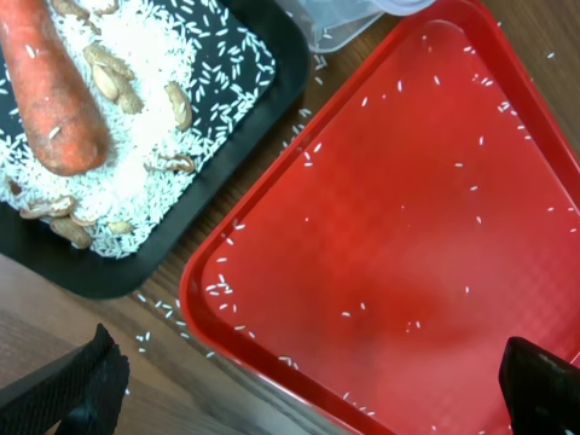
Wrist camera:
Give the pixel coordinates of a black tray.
<108, 284>

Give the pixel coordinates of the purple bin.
I can't spot any purple bin.

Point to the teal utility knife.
I can't find the teal utility knife in this picture.

